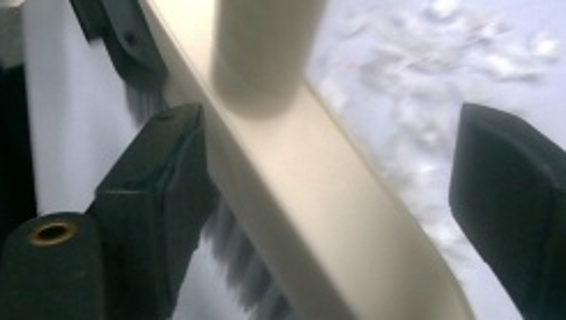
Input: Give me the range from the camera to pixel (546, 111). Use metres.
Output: 0.310 m.
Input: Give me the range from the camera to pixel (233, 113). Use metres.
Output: 0.105 m.
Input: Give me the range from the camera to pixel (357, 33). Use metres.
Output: 0.326 m.
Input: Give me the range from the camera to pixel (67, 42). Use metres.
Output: 0.288 m.
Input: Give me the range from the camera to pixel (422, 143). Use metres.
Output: 0.279 m.
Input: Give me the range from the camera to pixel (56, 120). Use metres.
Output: 0.256 m.
